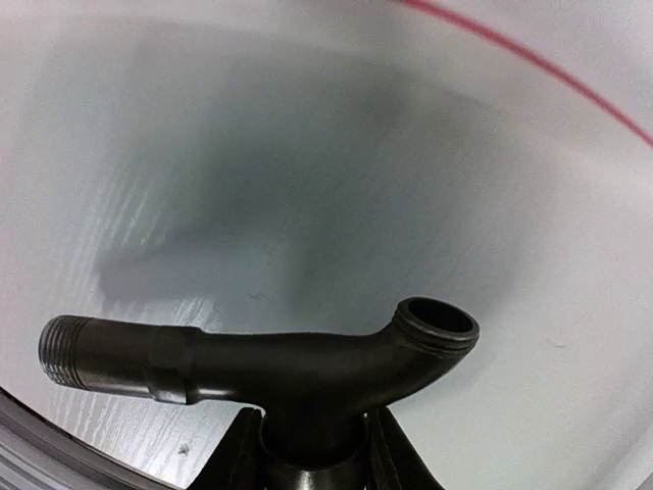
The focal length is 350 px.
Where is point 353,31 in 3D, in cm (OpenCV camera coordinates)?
(0.9, -5.9, 8.3)

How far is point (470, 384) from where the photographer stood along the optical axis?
0.404 feet

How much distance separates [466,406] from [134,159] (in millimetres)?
151

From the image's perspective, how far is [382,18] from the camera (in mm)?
83

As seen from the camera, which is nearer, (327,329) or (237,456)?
(237,456)

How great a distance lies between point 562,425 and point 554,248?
0.377 feet

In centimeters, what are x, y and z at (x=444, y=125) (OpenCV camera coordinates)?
(3.6, -3.5, 9.4)

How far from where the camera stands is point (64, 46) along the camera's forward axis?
7.4 centimetres

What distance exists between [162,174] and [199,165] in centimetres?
1.1

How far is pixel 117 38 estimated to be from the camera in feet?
0.251

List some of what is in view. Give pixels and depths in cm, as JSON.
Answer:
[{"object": "faucet", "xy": [286, 357], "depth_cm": 7.2}]

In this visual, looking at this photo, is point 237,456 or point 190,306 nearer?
point 237,456

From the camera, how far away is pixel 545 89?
0.092m

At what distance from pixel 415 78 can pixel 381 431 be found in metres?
0.094

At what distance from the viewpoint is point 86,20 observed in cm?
7.3

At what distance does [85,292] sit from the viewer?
0.097m

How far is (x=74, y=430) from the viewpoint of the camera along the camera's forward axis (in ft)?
0.374

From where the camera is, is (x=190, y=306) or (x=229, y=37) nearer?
(x=229, y=37)
